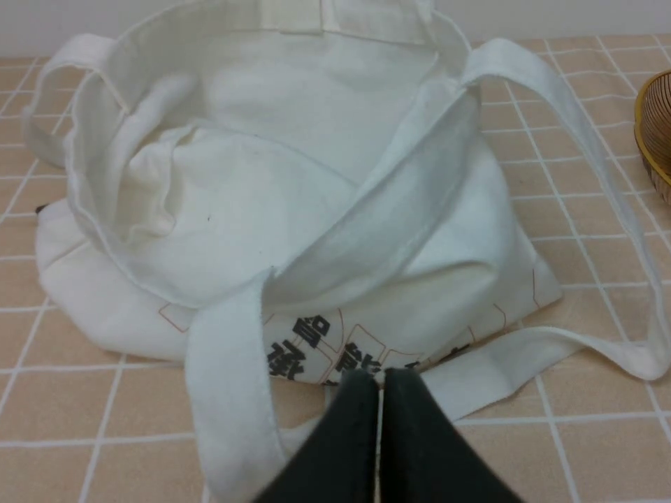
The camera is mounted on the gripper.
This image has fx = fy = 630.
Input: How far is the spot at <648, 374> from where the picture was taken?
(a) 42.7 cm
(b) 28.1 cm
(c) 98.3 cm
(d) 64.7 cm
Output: (b) 28.1 cm
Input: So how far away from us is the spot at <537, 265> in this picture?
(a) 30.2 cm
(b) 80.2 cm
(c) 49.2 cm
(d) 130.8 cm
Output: (a) 30.2 cm
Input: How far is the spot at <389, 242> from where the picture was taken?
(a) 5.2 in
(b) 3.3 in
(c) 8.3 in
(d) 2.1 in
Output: (c) 8.3 in
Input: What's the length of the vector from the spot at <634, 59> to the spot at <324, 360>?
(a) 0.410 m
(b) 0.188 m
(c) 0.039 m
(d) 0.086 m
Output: (a) 0.410 m
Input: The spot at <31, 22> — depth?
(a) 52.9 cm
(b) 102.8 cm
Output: (a) 52.9 cm
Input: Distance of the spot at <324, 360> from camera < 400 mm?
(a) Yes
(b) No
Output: (a) Yes
